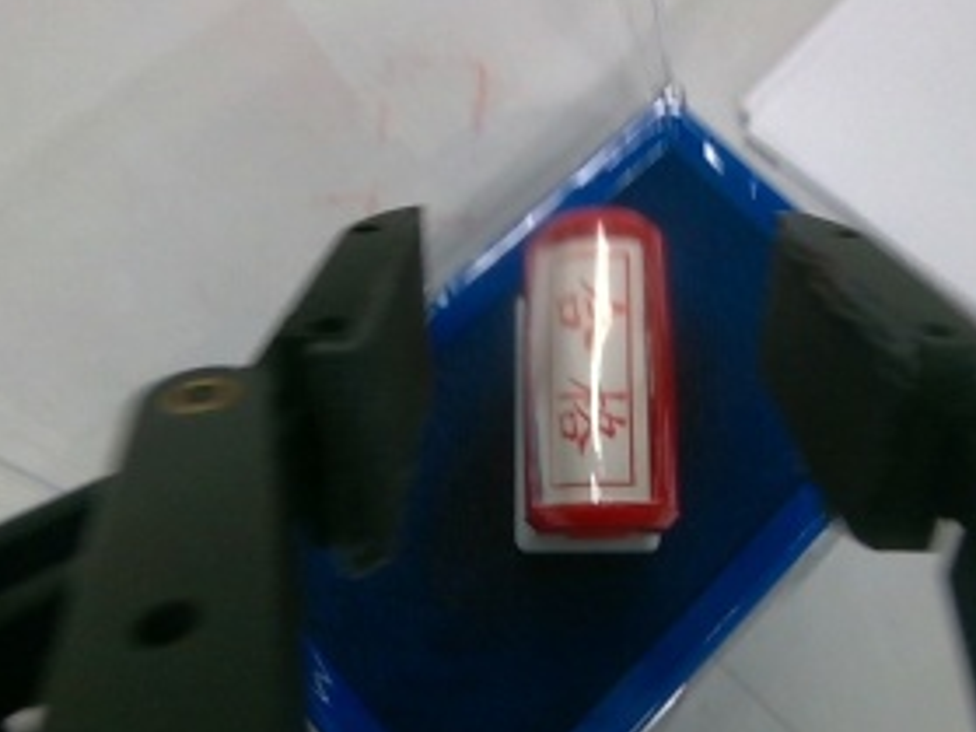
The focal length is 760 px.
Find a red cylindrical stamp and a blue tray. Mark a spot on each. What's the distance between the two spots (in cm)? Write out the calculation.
Red cylindrical stamp: pixel (599, 348), depth ≈ 10.5 cm
Blue tray: pixel (498, 653), depth ≈ 13.2 cm
Difference across the image ≈ 5.5 cm
Depth difference = 13.2 - 10.5 = 2.7 cm
Total distance = √(difference across the image² + depth difference²) = √(5.5² + 2.7²) = 6.1 cm
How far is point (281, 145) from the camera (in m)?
0.176
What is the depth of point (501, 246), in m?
0.152
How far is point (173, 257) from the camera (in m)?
0.168
